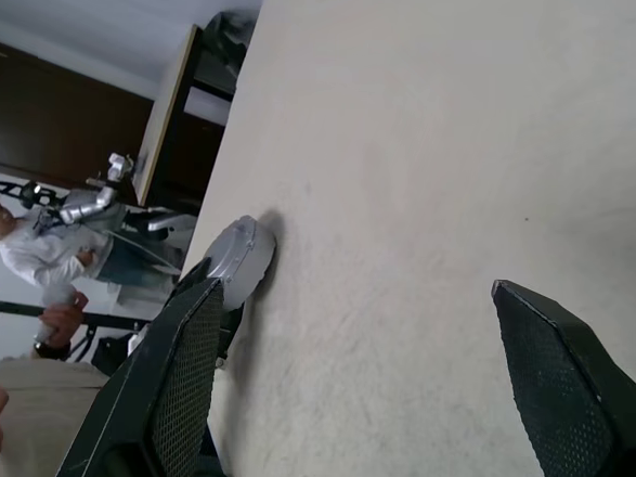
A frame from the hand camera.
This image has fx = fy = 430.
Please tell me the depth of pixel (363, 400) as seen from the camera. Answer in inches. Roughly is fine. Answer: 9 inches.
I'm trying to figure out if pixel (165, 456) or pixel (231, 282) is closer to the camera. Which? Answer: Pixel (165, 456).
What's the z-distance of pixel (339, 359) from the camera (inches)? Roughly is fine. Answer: 10 inches.
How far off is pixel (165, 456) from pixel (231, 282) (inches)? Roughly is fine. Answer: 12 inches.
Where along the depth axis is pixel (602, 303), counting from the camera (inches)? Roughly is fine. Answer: 6 inches.
